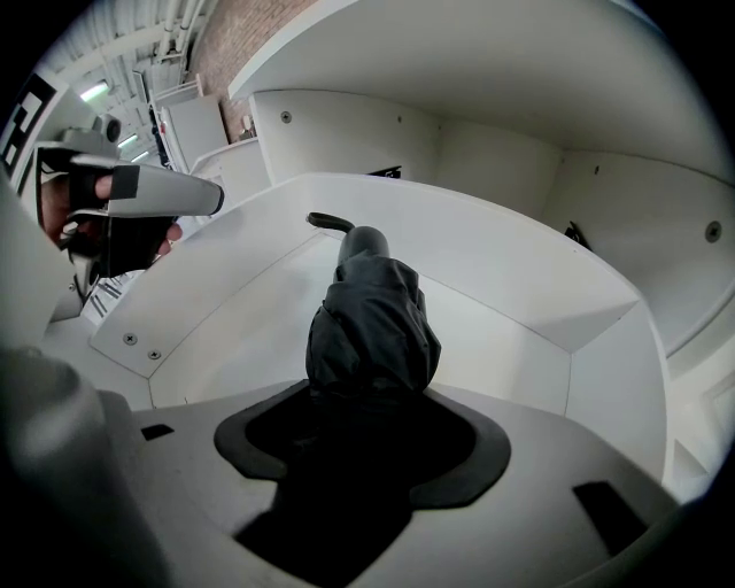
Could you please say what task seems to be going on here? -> A gripper seems to be putting a folded black umbrella into an open drawer or taking it out.
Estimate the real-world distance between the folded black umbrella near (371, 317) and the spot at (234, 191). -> Roughly 74.8 cm
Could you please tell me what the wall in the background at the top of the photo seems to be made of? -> It seems to be made of reddish-brown bricks.
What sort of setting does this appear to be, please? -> An indoor workspace with white furniture
